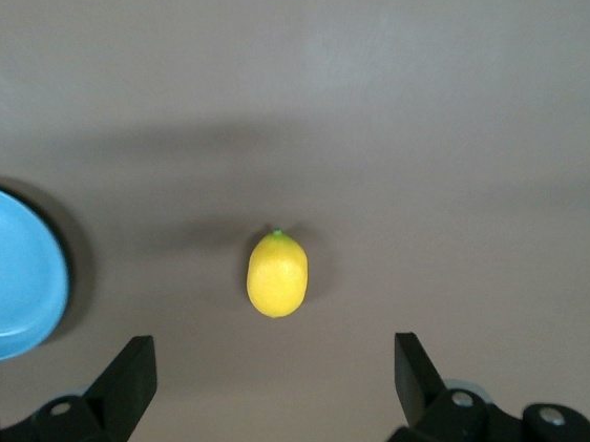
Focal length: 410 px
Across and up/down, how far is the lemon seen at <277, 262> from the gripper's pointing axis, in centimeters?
1.1 to the left / 3.2 down
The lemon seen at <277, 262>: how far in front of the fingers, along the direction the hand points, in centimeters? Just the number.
21.5
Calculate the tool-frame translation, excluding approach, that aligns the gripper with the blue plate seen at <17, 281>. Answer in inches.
11.4 to the left / 2.6 down
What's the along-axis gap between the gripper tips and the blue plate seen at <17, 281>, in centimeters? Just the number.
26.0
